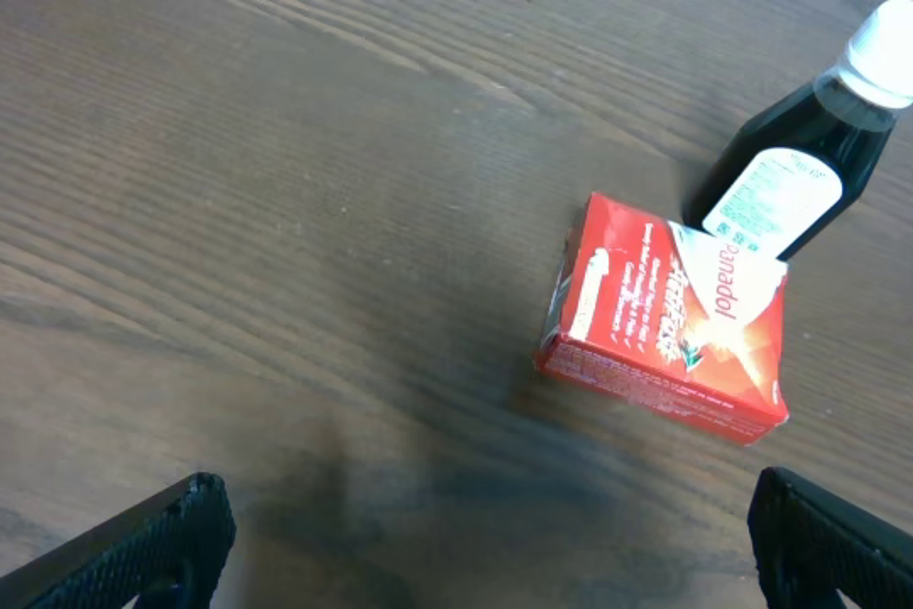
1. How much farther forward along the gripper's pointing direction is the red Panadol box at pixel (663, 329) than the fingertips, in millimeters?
101 mm
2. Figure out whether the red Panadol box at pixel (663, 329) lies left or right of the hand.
right
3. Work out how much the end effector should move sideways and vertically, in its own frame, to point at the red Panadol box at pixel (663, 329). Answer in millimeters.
right: 67 mm and down: 21 mm
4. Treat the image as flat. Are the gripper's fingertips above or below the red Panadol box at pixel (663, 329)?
below
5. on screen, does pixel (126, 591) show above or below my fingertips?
below
